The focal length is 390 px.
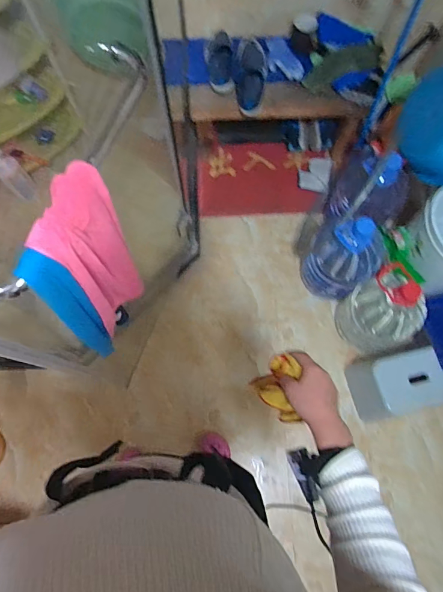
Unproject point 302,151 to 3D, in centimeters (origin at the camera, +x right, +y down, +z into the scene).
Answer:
(35.9, -64.1, 171.3)

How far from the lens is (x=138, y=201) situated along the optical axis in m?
1.583

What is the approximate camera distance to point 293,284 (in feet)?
5.093

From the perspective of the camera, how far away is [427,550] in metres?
1.314

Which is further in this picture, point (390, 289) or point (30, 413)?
point (30, 413)

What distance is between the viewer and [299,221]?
1665 mm

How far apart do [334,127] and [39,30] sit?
1.160 metres

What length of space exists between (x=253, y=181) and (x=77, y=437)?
4.243ft

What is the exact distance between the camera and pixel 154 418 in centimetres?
139.3

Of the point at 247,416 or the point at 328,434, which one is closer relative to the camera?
the point at 328,434

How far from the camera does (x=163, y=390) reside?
1.435m

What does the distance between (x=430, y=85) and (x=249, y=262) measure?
0.850 metres

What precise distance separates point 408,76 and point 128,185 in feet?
4.008

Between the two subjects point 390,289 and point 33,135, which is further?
point 33,135

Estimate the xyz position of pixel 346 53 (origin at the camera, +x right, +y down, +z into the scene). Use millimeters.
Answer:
(446, -862, 1370)

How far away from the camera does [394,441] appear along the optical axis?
1.422m

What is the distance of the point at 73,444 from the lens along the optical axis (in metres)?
1.430

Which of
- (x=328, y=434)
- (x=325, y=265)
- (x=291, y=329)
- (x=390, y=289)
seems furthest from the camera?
(x=291, y=329)

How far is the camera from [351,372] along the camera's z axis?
1.455 m

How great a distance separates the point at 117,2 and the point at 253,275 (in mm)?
1038

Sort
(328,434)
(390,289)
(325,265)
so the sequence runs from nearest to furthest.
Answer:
(328,434), (390,289), (325,265)

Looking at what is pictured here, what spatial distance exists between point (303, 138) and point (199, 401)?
1.202 metres

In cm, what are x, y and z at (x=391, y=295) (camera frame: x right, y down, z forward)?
(53.6, -0.3, 121.6)
